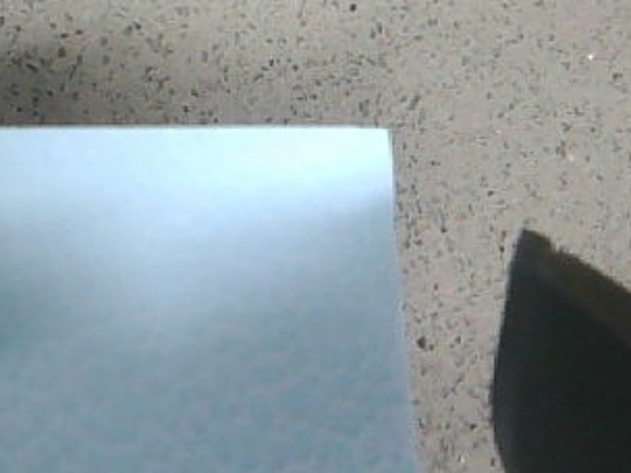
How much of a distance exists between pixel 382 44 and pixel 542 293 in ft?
0.639

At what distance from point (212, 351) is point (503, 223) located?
0.193 metres

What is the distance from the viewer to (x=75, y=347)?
4.62 inches

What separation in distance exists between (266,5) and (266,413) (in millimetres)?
166

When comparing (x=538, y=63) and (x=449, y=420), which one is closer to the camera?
(x=449, y=420)

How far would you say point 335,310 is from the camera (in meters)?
0.135

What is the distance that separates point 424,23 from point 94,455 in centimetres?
20.7

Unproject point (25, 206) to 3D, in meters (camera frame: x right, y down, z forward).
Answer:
(-0.033, -0.003, 0.115)

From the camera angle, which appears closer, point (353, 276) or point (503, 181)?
point (353, 276)

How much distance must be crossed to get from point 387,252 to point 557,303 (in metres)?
0.040

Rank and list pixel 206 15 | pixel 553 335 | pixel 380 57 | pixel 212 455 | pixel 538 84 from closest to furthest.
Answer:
pixel 553 335, pixel 212 455, pixel 206 15, pixel 380 57, pixel 538 84

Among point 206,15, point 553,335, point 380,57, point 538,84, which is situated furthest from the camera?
point 538,84

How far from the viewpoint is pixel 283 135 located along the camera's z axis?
0.434 feet

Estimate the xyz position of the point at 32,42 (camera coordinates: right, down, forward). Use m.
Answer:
(-0.069, -0.046, 0.238)

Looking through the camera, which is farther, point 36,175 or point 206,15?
point 206,15

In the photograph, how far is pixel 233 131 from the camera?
129mm

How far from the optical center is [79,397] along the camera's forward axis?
0.385 ft

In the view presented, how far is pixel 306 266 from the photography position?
13.3 cm

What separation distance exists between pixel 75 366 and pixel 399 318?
44 millimetres

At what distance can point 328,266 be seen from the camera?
0.134 metres

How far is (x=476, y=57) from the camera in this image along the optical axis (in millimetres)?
306

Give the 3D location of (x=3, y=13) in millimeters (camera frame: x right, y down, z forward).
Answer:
(-75, -53, 235)

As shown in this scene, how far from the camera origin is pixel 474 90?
0.304 metres
